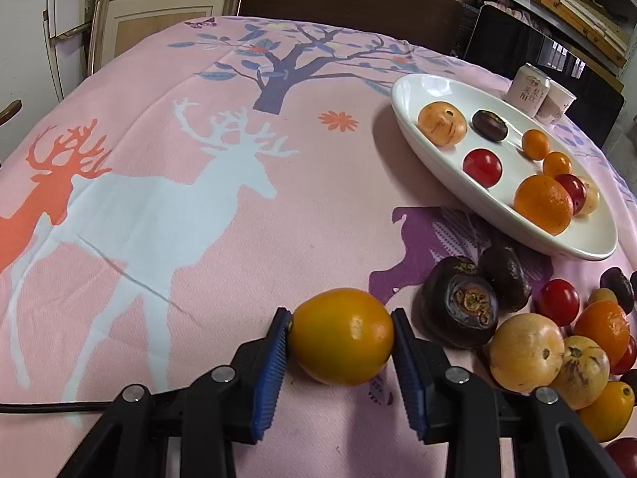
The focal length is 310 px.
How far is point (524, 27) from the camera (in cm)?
80.4
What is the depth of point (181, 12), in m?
0.761
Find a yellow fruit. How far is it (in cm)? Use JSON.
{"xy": [343, 336], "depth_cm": 10.0}
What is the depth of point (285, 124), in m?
0.225
